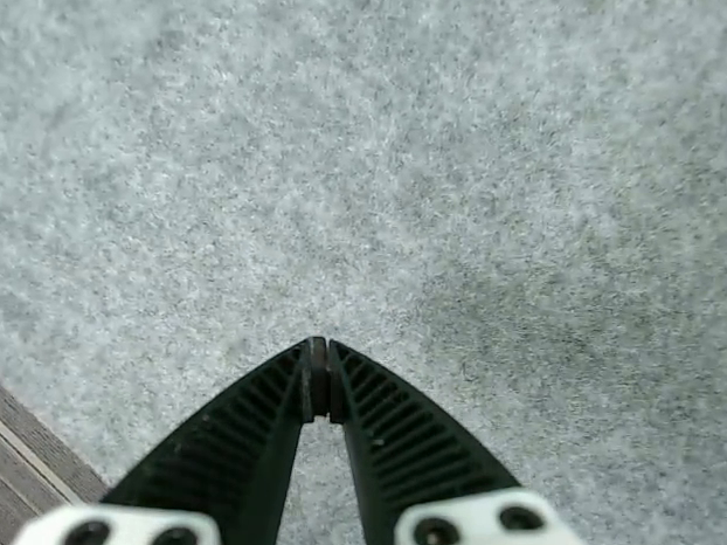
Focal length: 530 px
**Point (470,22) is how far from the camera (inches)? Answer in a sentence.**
I'd say 6.0 inches.

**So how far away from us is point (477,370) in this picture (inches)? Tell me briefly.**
Around 7.1 inches.

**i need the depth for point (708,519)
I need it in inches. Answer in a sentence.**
Point (708,519) sits about 7.3 inches away.

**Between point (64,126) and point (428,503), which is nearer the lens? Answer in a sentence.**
Point (428,503) is nearer.

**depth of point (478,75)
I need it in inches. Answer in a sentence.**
It's roughly 6.2 inches from the lens.

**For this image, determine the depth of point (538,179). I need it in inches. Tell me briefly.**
6.4 inches from the camera.

